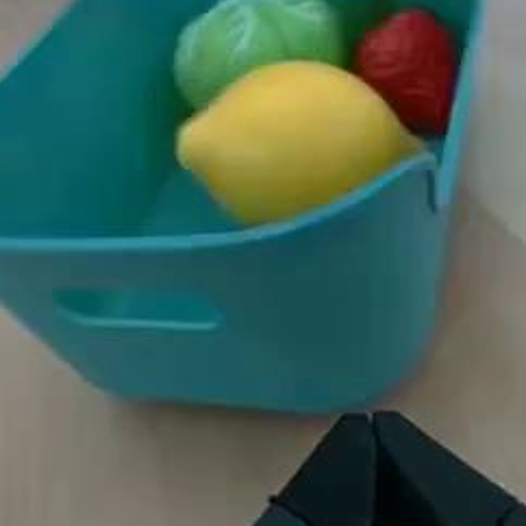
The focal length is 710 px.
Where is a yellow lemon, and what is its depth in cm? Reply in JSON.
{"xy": [298, 135], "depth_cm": 15.3}
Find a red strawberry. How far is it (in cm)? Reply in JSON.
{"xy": [405, 59], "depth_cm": 19.1}
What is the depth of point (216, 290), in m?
0.12
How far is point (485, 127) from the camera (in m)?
0.21
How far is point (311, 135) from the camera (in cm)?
15.4
